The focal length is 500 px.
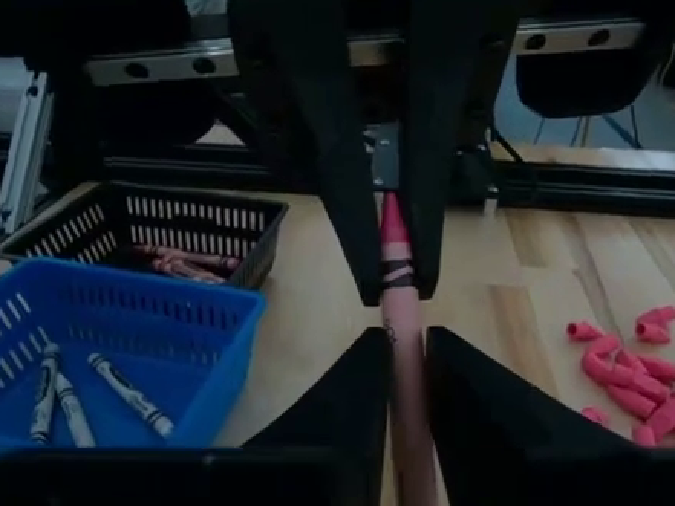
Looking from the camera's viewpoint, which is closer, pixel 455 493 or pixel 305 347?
pixel 455 493

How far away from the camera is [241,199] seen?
0.373 m

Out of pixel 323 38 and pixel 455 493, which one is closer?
pixel 455 493

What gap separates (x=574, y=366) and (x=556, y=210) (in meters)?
0.218

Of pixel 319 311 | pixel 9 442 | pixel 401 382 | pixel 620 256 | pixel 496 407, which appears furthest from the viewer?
pixel 620 256

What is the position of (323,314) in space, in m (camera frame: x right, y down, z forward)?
(-0.009, 0.042, 0.346)

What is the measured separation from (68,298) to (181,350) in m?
0.075

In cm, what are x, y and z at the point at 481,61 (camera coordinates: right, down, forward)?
(3.9, -5.2, 13.4)

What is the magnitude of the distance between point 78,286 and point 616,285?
374 mm

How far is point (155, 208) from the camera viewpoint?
394mm

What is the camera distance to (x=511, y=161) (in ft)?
1.727

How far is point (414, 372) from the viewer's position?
10.2 cm

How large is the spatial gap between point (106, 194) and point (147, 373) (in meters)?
0.166

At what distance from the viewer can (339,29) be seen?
0.122 m

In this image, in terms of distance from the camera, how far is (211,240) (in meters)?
0.391

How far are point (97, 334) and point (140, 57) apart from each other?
0.214m

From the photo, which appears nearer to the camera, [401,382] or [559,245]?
[401,382]

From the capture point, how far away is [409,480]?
95 mm

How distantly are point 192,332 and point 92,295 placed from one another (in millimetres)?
64

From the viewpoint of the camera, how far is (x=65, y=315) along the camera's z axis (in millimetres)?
309

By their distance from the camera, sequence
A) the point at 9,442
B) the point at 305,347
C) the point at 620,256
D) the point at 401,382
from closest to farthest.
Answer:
the point at 401,382
the point at 9,442
the point at 305,347
the point at 620,256

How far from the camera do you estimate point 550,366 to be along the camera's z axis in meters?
0.300

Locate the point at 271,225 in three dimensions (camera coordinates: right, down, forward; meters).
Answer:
(-0.045, -0.019, 0.344)
